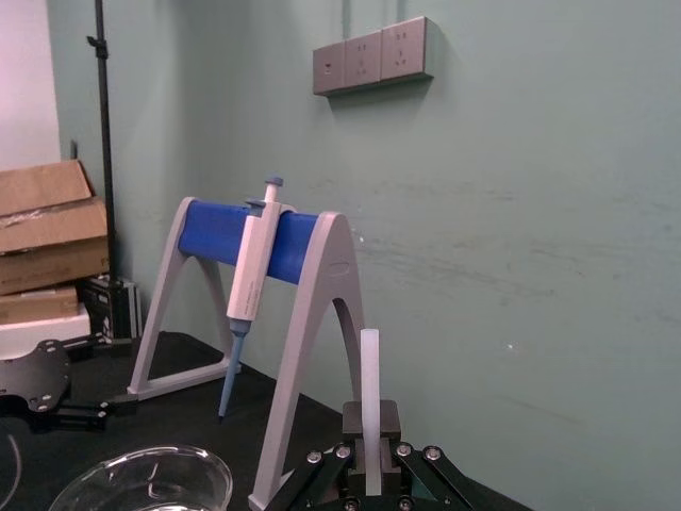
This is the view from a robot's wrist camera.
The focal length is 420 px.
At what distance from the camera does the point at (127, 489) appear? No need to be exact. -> ~267 mm
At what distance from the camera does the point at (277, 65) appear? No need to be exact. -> ~967 mm
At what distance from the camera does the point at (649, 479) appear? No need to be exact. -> ~555 mm
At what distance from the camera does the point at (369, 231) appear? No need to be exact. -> ~831 mm
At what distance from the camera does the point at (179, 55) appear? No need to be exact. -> ~1265 mm
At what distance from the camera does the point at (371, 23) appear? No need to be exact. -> ~778 mm
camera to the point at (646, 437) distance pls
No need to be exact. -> ~551 mm
